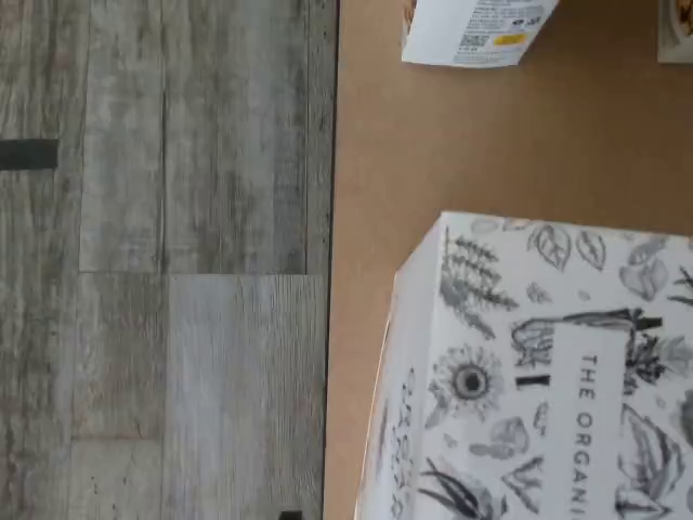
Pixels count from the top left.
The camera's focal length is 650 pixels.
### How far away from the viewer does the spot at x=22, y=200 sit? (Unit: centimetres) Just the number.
39.3

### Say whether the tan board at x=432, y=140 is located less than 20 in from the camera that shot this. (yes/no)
Yes.

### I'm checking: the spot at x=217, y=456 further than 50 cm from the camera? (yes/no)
No.

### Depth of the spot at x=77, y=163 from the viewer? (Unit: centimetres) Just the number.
39.5

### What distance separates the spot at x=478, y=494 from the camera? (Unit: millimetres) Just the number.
130

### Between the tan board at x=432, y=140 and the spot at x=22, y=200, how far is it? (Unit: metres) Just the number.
0.248

